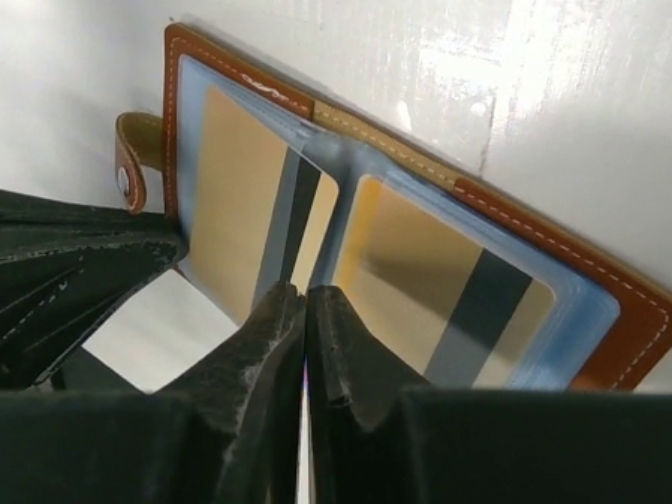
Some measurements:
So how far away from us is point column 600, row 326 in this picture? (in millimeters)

about 137 mm

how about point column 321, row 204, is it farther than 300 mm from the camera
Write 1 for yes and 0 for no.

0

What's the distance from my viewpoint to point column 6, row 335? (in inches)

about 7.4 in

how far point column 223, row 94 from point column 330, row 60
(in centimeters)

about 3.6 cm

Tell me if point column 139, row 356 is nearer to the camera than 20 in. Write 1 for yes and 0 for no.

1

